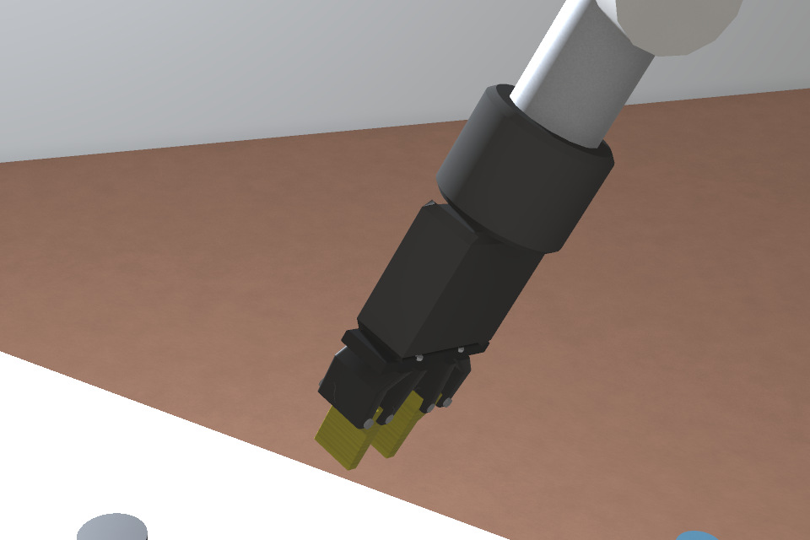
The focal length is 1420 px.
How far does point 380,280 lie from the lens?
0.57 m

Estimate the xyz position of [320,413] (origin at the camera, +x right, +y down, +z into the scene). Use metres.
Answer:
(-0.167, 0.281, 2.801)

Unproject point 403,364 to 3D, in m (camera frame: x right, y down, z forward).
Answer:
(-0.001, 0.038, 0.576)

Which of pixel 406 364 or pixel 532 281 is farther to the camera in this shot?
pixel 532 281

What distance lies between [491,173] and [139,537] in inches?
8.64

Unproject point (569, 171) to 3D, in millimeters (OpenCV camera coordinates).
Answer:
(63, -38, 543)

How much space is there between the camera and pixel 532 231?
0.55 metres

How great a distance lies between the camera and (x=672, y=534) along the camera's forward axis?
2514 millimetres

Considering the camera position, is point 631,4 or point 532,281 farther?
point 532,281

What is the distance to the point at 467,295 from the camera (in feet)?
1.89

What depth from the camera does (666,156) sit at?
397.1 cm

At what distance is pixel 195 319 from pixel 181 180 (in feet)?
2.35

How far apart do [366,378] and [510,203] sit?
0.09 m

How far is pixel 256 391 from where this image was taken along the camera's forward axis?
112.60 inches

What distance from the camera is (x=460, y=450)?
271.1cm

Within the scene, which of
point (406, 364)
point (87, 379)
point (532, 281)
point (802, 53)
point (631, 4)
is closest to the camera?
point (631, 4)

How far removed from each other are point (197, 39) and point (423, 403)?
3.27m

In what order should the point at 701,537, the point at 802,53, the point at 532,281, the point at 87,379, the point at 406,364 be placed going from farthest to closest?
the point at 802,53
the point at 532,281
the point at 87,379
the point at 701,537
the point at 406,364

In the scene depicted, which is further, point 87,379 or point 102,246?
point 102,246

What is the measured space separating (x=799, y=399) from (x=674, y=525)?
53.2 cm

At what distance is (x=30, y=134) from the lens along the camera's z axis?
12.306 feet

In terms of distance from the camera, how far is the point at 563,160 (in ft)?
1.77

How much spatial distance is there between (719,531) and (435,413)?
602 millimetres
